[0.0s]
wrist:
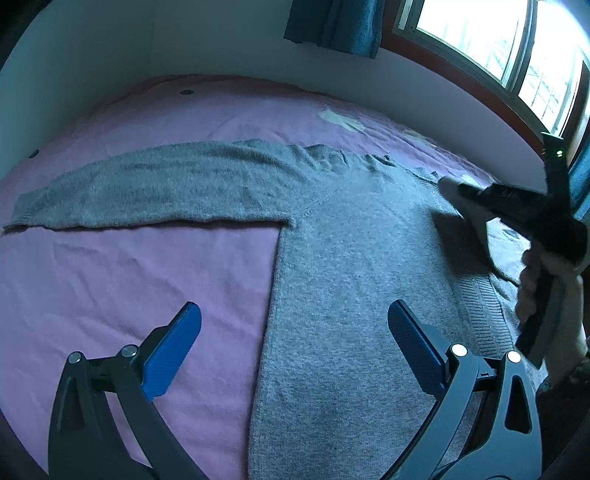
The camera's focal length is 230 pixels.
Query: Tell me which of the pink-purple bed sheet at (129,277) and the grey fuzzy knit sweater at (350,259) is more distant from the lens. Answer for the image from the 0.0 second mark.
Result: the grey fuzzy knit sweater
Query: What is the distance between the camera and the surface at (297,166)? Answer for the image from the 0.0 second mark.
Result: 26.4 cm
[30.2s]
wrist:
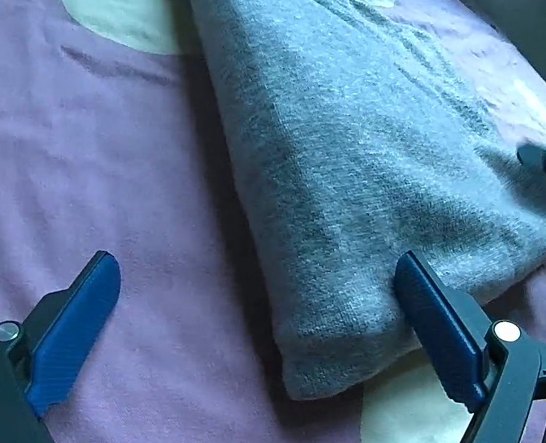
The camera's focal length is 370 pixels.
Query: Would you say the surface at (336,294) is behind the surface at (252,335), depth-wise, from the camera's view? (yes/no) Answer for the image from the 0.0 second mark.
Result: yes
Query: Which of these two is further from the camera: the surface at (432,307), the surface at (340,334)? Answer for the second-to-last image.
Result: the surface at (432,307)
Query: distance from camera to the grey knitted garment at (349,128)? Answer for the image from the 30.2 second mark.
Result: 12.8 cm
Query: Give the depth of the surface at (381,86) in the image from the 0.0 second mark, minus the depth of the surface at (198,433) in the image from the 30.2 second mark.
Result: 44.8 cm
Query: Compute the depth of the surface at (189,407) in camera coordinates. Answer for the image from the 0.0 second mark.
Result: 8.8 cm
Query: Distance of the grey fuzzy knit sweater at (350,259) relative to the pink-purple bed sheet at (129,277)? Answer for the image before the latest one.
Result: 17.2 cm
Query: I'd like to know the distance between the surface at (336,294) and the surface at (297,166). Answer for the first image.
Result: 16.8 cm
